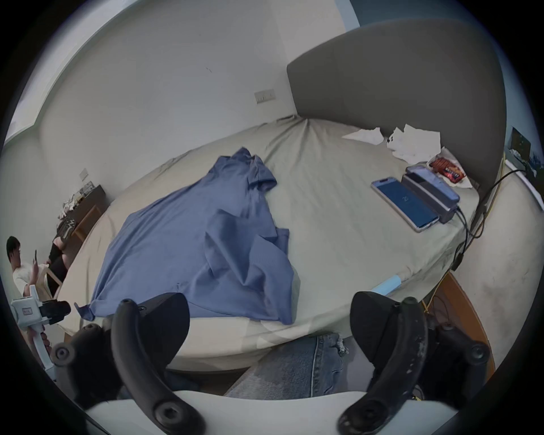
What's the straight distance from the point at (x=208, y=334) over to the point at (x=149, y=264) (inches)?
9.5 inches.
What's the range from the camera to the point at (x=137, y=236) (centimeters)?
41.1 centimeters.
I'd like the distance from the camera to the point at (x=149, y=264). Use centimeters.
29.7 centimeters.
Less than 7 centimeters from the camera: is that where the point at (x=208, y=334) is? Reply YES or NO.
NO.
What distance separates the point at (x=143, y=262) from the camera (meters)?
0.307 meters.
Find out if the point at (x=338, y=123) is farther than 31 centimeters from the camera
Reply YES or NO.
YES.
